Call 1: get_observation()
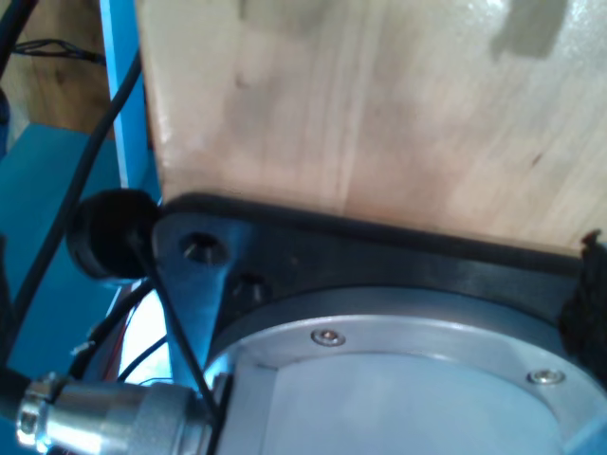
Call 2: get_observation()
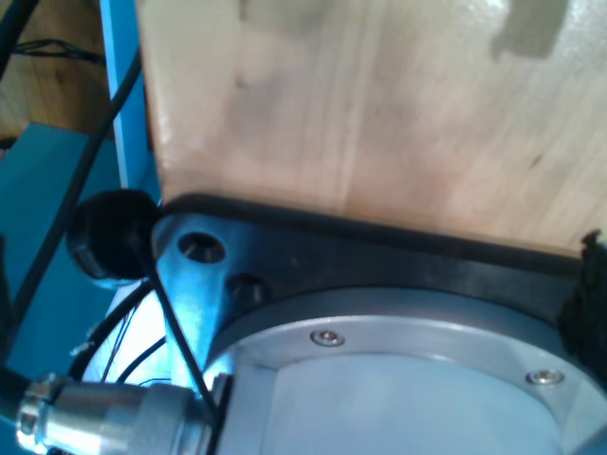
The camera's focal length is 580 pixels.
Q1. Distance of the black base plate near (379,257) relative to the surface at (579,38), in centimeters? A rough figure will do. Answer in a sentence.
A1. A string stretched from the surface at (579,38) to the black base plate near (379,257) would measure 6 cm.

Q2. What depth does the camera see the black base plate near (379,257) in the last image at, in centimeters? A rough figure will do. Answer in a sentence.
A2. The distance from the camera to the black base plate near (379,257) in the last image is 13 cm.

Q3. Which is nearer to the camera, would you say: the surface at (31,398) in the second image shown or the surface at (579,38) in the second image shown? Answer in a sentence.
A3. The surface at (31,398) in the second image shown and the surface at (579,38) in the second image shown differ in depth, and the closer of them is the surface at (579,38) in the second image shown.

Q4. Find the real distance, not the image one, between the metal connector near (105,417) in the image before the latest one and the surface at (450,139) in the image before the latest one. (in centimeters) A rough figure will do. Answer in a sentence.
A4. From the metal connector near (105,417) in the image before the latest one to the surface at (450,139) in the image before the latest one it is 11 cm.

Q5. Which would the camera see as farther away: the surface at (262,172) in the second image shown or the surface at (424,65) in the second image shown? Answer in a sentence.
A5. For the surface at (262,172) in the second image shown versus the surface at (424,65) in the second image shown, the deeper object is the surface at (262,172) in the second image shown.

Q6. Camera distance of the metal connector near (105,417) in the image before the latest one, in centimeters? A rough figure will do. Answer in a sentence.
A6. The camera's distance to the metal connector near (105,417) in the image before the latest one comes out to 15 cm.

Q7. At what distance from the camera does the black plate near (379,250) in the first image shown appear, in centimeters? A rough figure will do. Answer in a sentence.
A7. The depth of the black plate near (379,250) in the first image shown is 13 cm.

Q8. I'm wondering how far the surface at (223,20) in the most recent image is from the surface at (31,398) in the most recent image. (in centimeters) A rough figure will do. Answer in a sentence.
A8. The direct distance between the surface at (31,398) in the most recent image and the surface at (223,20) in the most recent image works out to 11 cm.

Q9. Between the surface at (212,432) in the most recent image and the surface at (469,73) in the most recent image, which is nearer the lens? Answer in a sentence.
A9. In the depth comparison of the surface at (469,73) in the most recent image and the surface at (212,432) in the most recent image, the closer one is the surface at (469,73) in the most recent image.

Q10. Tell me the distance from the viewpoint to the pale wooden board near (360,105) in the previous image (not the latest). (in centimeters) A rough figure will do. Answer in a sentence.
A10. The pale wooden board near (360,105) in the previous image (not the latest) appears at a camera distance of 11 cm.

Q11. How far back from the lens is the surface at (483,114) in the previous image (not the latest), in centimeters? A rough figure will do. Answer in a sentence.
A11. The camera depth at the surface at (483,114) in the previous image (not the latest) is 11 cm.

